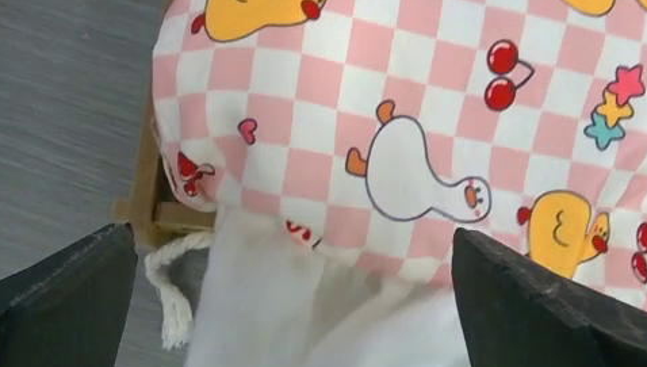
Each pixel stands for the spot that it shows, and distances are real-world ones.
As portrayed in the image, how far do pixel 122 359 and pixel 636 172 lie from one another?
27.6 centimetres

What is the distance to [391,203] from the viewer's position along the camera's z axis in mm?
211

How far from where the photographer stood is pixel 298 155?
0.204 metres

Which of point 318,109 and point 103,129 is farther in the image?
point 103,129

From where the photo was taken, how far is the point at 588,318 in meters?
0.089

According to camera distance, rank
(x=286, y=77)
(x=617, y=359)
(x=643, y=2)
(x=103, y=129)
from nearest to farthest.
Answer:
(x=617, y=359)
(x=286, y=77)
(x=643, y=2)
(x=103, y=129)

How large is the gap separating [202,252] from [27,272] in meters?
0.235

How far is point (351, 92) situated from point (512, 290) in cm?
11.4

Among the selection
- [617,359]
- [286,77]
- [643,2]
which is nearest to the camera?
[617,359]

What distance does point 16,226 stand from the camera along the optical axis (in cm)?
33.0

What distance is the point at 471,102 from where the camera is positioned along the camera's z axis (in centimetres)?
21.7

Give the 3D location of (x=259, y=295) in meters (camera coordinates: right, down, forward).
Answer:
(-0.024, 0.041, 0.215)

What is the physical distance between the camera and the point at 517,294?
10.6 centimetres

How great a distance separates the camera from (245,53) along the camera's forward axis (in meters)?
0.203

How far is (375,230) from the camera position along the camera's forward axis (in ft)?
0.690

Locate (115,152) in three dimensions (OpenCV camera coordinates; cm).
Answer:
(-12.5, -1.9, 34.6)

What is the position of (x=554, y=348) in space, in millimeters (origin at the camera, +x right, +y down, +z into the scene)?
(35, 25, 92)

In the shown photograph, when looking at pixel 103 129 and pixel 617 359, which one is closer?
pixel 617 359

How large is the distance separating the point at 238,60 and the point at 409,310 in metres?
0.110

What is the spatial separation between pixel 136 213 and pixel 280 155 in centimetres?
7.7

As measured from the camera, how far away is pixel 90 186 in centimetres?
34.0

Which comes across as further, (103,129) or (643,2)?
(103,129)

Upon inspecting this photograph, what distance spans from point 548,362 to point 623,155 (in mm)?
162
